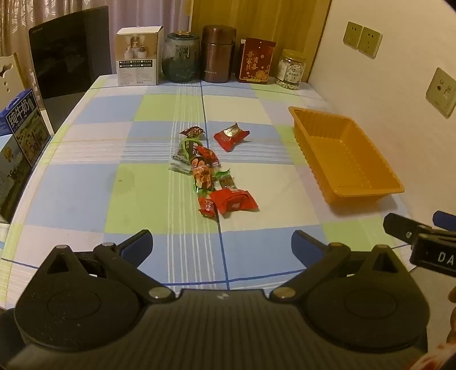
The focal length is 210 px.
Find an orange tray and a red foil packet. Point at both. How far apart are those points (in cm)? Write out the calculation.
Orange tray: at (350, 170), depth ~ 44.6 cm
Red foil packet: at (230, 136), depth ~ 43.1 cm
Difference across the image ~ 29.9 cm
Depth difference = 44.6 - 43.1 = 1.5 cm
Straight-line distance = sqrt(difference across the image**2 + depth difference**2) = sqrt(29.9**2 + 1.5**2) = 29.9 cm
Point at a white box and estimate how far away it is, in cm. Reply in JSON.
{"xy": [138, 45], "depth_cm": 50.4}
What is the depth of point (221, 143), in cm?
44.0
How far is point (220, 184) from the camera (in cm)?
36.2
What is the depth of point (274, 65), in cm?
73.4
